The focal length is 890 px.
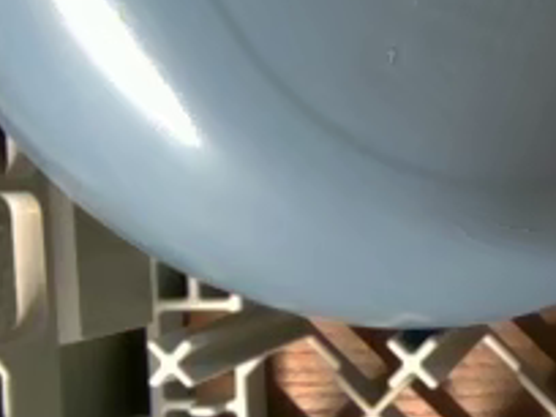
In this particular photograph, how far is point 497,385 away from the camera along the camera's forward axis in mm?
260

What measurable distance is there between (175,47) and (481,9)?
48mm

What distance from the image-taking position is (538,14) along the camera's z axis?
0.469ft

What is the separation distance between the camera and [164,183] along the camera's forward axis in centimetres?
15.4

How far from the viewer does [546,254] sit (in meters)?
0.160

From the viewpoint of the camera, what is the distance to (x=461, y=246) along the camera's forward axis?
6.11 inches

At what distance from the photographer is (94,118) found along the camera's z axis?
0.151 meters

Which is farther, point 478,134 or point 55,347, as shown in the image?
point 55,347

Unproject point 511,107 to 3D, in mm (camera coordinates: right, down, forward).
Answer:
(39, -17, 146)

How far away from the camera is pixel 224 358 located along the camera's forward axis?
205 millimetres

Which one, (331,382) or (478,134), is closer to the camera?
(478,134)

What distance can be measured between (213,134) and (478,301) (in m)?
0.058

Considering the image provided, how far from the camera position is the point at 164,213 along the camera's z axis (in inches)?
6.31

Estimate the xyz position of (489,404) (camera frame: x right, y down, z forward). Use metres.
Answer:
(0.064, 0.060, 0.261)

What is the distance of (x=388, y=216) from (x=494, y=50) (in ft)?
0.108

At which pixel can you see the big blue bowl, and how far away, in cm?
(402, 53), 14.2 cm

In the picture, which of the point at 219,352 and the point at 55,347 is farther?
the point at 55,347
